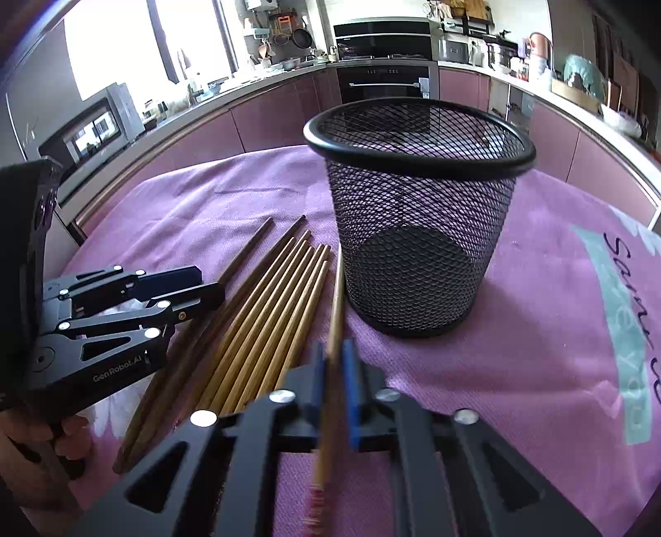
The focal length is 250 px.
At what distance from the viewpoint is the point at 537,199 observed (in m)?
0.172

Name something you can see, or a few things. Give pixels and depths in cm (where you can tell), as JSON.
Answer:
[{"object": "mesh cup", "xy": [417, 231]}, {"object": "light chopstick", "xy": [337, 298], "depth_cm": 14.5}]

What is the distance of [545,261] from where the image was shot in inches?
5.39

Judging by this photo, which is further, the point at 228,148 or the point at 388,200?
the point at 228,148

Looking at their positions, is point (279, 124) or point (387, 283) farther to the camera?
point (279, 124)

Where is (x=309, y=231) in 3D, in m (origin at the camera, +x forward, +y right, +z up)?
(0.188, -0.018, 0.040)

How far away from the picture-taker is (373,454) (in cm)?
9.3

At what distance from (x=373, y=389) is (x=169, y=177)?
0.430m

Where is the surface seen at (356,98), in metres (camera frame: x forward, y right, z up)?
(1.736, 0.205, 1.602)

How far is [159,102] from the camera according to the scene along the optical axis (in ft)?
2.780

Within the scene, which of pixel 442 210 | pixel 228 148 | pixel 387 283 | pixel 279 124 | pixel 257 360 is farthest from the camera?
pixel 279 124

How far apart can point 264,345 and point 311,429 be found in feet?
0.241

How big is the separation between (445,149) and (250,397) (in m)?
0.159

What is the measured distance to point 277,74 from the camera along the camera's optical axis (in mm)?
988

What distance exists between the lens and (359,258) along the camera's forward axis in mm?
105

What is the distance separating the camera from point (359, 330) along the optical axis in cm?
13.3

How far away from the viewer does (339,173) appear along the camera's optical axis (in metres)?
0.078

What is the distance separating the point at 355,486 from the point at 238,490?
2.68 inches
